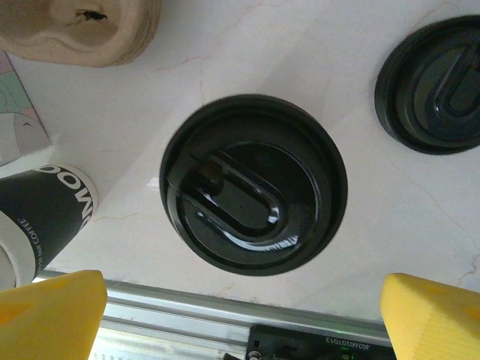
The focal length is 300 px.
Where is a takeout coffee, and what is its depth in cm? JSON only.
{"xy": [254, 184], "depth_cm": 12.1}
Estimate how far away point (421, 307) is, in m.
0.074
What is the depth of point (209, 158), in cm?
11.7
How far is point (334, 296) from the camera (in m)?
0.288
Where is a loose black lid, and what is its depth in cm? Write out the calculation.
Pixel: (435, 85)
Edge pixels: (427, 25), (427, 153)
Apparent size = 153 − 25 = 128 px
Actual size ≈ 8.4 cm
Depth = focal length × actual size ÷ apparent size = 300 × 8.4 ÷ 128 = 19.7 cm
